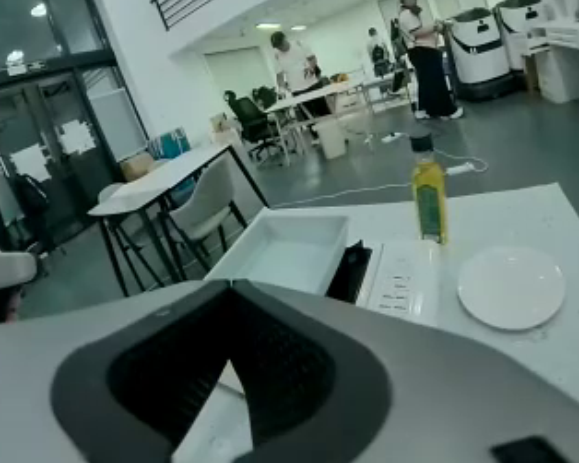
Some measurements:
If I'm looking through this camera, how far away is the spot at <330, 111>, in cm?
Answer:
about 323.1cm
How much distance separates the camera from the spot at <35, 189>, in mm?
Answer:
about 2803mm
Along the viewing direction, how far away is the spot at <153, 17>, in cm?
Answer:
about 385.7cm
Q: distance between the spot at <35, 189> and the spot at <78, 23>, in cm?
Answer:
about 296.6cm
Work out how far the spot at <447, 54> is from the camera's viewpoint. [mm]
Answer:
about 2943mm
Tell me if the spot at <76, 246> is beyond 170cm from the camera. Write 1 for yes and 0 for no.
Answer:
1
